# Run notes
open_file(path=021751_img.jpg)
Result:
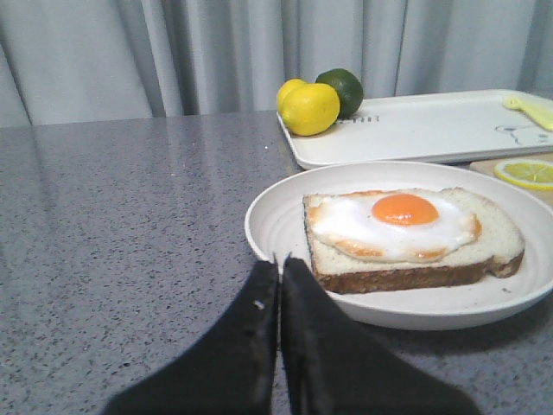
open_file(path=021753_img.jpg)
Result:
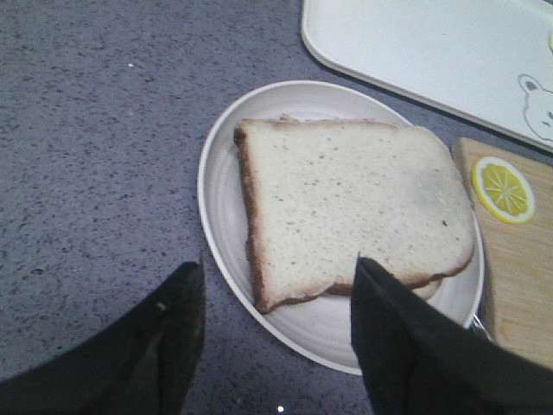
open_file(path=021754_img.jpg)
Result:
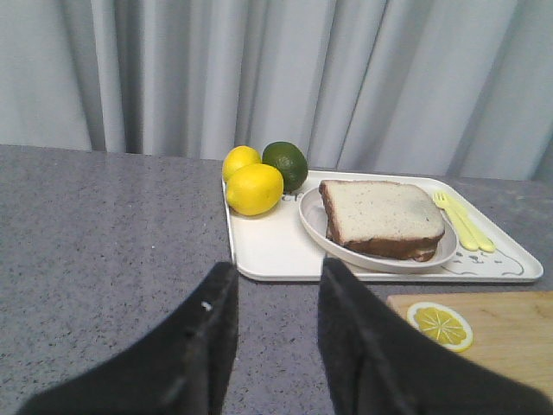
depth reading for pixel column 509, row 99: 0.782 meters
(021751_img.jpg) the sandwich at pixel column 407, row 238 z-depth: 0.256 meters
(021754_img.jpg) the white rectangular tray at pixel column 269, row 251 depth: 0.483 meters
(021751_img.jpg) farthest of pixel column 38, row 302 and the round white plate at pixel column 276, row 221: The round white plate at pixel column 276, row 221
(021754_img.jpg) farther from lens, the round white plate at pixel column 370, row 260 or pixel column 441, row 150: Pixel column 441, row 150
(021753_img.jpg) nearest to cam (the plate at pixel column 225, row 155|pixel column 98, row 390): Pixel column 98, row 390
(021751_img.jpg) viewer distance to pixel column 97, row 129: 0.641 meters
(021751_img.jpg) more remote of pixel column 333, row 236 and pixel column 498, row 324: Pixel column 333, row 236
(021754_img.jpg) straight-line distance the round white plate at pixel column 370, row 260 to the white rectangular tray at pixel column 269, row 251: 0.113 meters
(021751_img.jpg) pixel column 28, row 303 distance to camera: 0.260 meters
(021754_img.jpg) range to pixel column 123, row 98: 0.653 meters
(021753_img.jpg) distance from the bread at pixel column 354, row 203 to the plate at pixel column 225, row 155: 0.089 meters
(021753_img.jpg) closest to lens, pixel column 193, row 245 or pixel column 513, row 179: Pixel column 193, row 245
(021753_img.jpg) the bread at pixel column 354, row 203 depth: 0.248 meters
